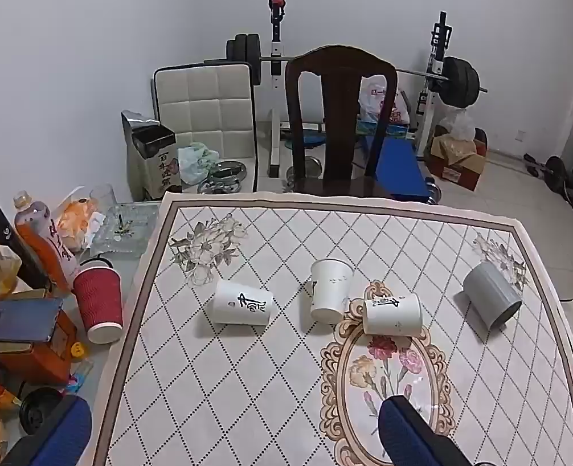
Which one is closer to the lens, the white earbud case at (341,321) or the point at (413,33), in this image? I don't see any white earbud case in this image.
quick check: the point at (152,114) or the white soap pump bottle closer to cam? This photo doesn't show any white soap pump bottle.
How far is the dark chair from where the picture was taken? About 4.3 ft.
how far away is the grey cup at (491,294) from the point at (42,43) Close to 3.5 ft.
